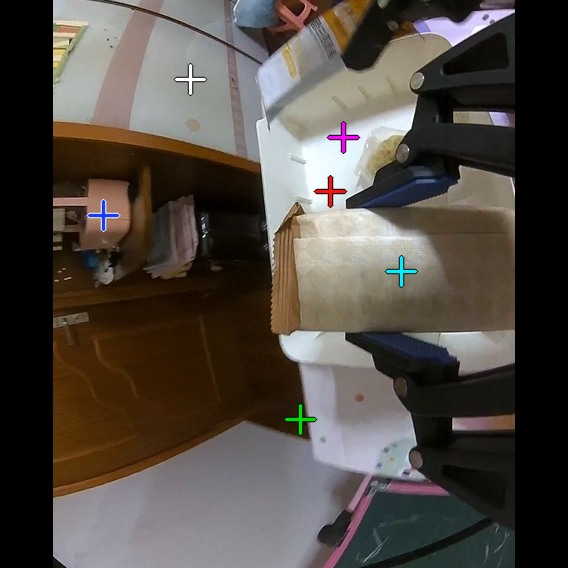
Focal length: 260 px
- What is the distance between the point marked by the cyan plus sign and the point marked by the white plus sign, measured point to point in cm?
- ~102.1 cm
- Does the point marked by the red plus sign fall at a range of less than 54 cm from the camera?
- yep
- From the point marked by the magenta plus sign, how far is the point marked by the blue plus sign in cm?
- ~67.0 cm
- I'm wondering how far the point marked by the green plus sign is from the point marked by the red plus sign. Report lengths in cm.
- ~124.9 cm
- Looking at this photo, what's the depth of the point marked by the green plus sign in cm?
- ~123.4 cm
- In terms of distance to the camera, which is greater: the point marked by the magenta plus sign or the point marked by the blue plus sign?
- the point marked by the blue plus sign
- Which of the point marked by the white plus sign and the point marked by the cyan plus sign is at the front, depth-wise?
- the point marked by the cyan plus sign
